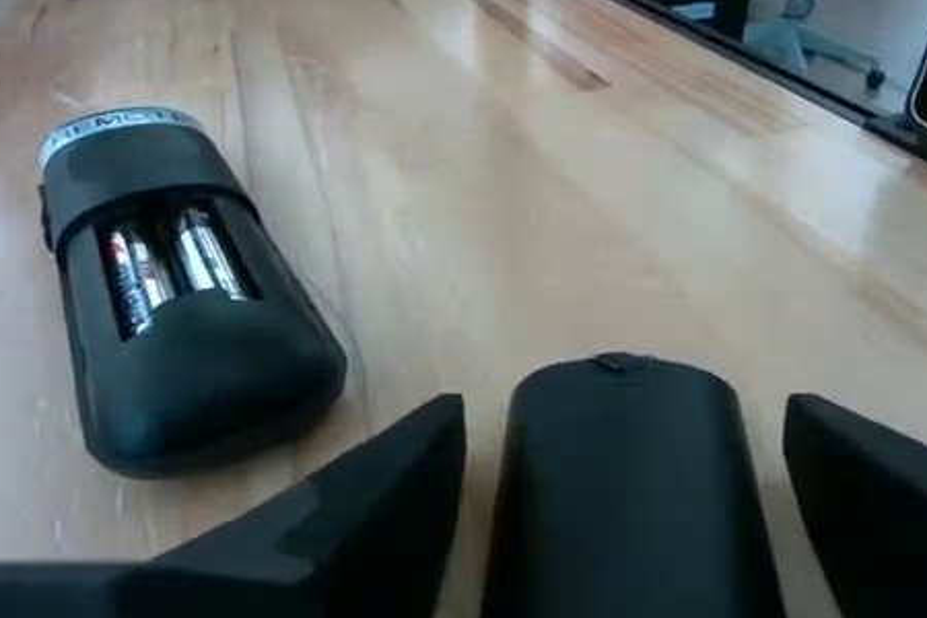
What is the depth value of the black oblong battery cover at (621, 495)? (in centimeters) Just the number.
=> 8.7
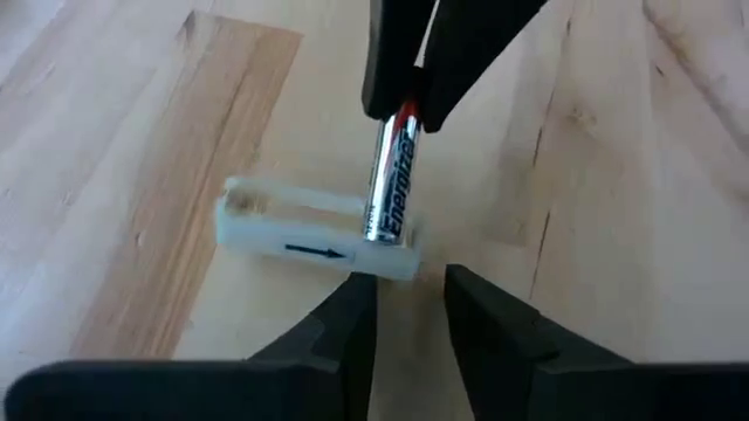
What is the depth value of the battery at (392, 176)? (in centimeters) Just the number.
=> 8.9
